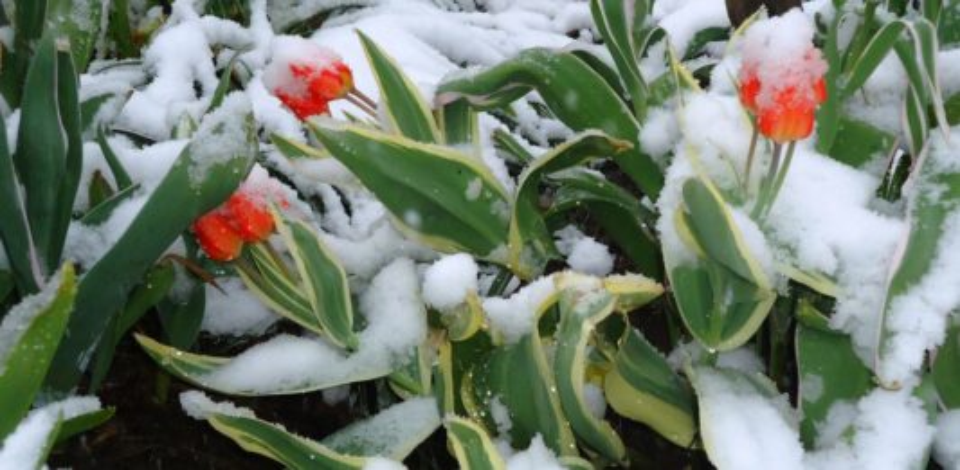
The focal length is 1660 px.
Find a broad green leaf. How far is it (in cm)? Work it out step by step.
Pixel: (155, 231)
Edges: (47, 386), (242, 98)
Size in pixels = √((242 − 47)² + (386 − 98)²) = 348 px
Actual size ≈ 21.4 cm
Depth = focal length × actual size / size in pixels = 1660 × 21.4 / 348 = 102.1 cm
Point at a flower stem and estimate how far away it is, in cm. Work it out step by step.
Pixel: (780, 179)
Edges: (764, 216), (795, 141)
Size in pixels = √((795 − 764)² + (216 − 141)²) = 81 px
Actual size ≈ 4.7 cm
Depth = focal length × actual size / size in pixels = 1660 × 4.7 / 81 = 96.3 cm
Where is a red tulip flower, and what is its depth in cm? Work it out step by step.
Pixel: (307, 76)
Edges: (271, 62), (346, 94)
Size in pixels = √((346 − 271)² + (94 − 62)²) = 82 px
Actual size ≈ 5.2 cm
Depth = focal length × actual size / size in pixels = 1660 × 5.2 / 82 = 105.3 cm
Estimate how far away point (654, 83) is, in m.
1.10
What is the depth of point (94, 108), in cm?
119.5
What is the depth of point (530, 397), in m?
1.01
